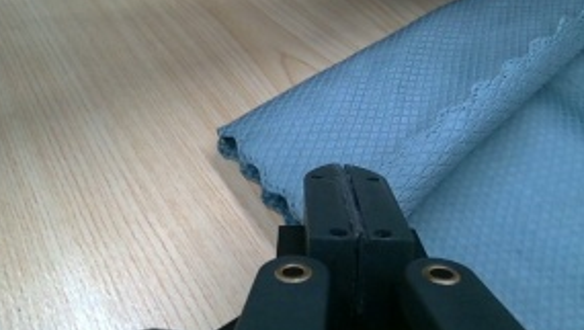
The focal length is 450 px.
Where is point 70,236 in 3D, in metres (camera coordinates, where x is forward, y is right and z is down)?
(0.138, -0.068, 0.022)

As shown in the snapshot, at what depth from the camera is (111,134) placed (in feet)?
0.54

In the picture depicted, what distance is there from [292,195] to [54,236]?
2.97 inches

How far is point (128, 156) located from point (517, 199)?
128 mm

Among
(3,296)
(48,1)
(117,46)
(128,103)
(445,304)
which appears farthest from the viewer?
(48,1)

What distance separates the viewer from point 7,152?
6.38 inches

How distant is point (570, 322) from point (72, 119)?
6.79 inches

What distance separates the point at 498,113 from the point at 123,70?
5.78 inches

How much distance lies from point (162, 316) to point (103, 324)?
16 millimetres

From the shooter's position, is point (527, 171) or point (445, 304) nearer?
point (445, 304)

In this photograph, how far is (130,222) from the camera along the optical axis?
0.461 feet

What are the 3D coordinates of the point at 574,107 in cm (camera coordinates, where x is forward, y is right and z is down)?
(16.5, 10.6, -2.2)

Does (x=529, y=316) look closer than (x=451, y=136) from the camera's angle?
Yes

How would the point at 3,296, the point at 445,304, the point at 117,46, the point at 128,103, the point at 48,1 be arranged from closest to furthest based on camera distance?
the point at 445,304, the point at 3,296, the point at 128,103, the point at 117,46, the point at 48,1

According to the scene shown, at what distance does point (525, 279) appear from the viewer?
105 millimetres

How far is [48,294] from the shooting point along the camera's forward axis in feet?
0.41

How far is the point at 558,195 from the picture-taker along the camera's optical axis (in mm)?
128

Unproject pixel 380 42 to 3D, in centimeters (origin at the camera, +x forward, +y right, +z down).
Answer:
(18.0, 3.5, -4.9)

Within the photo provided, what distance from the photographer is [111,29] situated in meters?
0.21

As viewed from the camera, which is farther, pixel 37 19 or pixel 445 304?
pixel 37 19

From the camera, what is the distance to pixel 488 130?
14.5 cm

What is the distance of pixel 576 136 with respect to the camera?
15.2 cm

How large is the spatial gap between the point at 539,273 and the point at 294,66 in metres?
0.12
